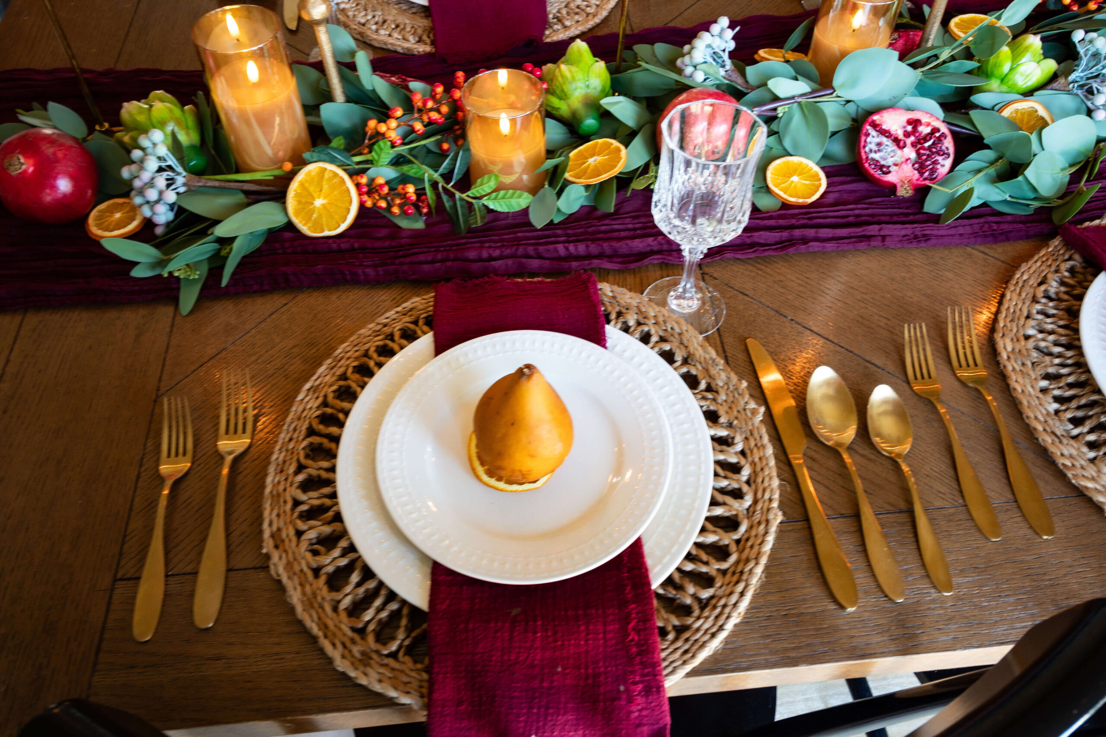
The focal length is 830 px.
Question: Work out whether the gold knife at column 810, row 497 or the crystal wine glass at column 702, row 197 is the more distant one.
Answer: crystal wine glass

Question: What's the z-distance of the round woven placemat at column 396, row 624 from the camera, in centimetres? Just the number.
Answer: 53.8

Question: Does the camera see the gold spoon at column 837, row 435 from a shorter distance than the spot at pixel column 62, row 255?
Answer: Yes.

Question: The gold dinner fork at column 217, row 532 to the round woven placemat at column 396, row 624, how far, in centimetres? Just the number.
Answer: 14.4

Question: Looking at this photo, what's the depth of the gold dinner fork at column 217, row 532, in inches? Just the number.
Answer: 22.6

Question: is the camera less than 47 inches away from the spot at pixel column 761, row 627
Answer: Yes.

